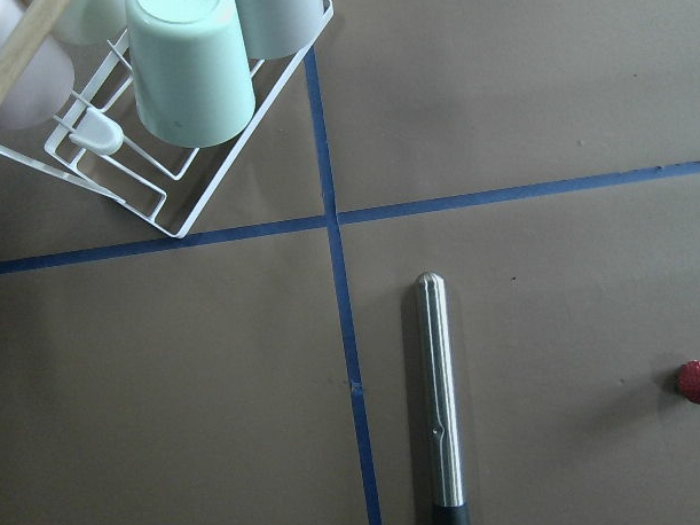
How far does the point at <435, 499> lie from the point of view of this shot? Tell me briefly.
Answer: I'd say 0.399 m.
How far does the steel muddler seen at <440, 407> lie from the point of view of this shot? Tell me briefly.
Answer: I'd say 0.399 m.
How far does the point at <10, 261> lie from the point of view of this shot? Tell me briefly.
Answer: I'd say 0.423 m.
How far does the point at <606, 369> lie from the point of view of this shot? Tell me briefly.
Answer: I'd say 0.416 m.
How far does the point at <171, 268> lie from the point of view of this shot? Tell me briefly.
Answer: I'd say 0.423 m.
